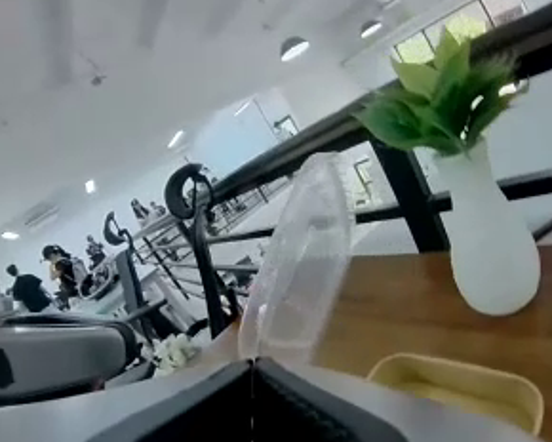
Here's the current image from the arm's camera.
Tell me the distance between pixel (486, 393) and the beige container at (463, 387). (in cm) 2.9 centimetres or so.
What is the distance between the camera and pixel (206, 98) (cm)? Around 555.7 centimetres.
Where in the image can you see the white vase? (490, 246)
